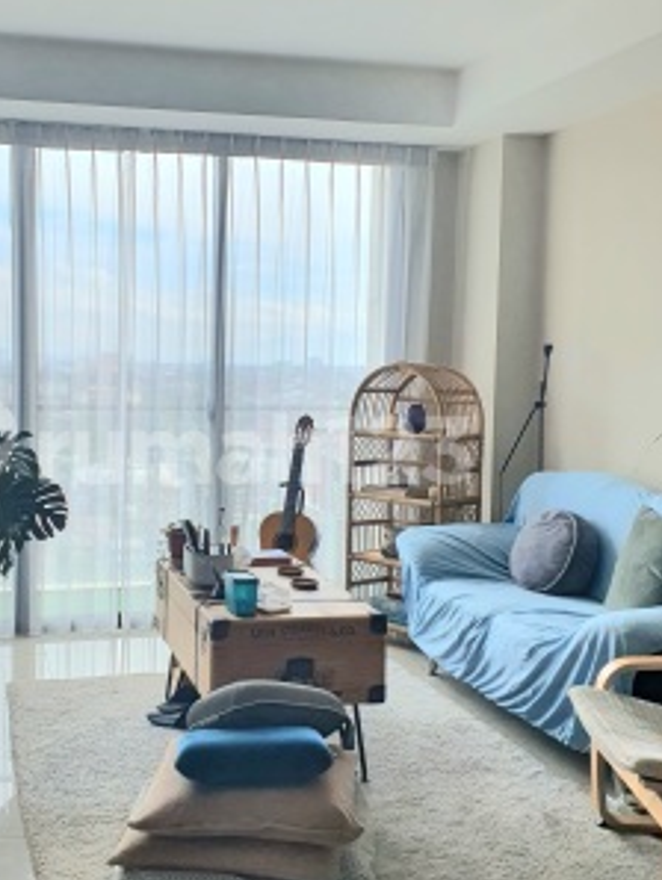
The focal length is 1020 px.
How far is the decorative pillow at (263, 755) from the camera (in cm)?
263.0
